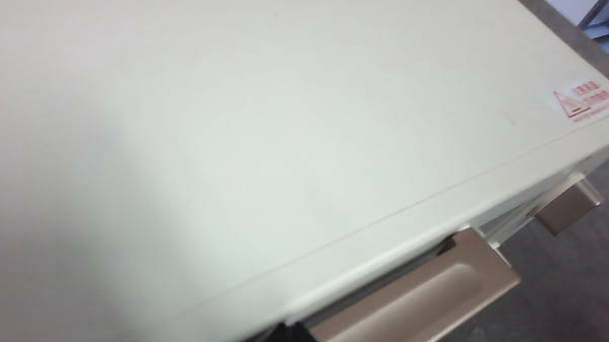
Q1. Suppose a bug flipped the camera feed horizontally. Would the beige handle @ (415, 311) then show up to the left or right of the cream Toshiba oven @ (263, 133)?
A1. left

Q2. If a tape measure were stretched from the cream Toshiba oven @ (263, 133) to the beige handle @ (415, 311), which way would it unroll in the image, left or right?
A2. right

